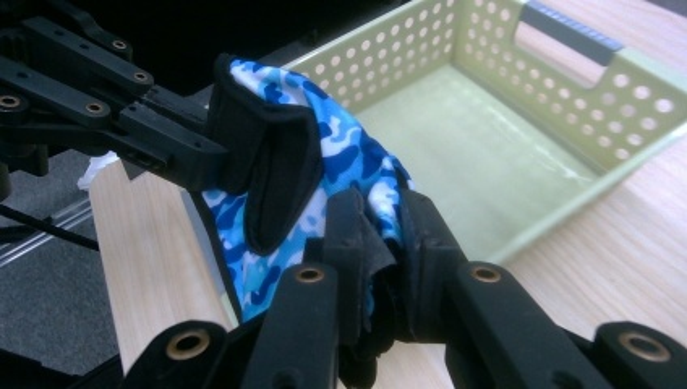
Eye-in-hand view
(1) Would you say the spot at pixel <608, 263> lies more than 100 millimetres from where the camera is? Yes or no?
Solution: yes
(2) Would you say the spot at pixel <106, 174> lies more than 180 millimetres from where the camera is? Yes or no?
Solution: yes
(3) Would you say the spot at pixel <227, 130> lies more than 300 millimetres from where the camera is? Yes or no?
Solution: no
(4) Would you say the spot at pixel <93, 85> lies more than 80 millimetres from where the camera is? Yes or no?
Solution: yes
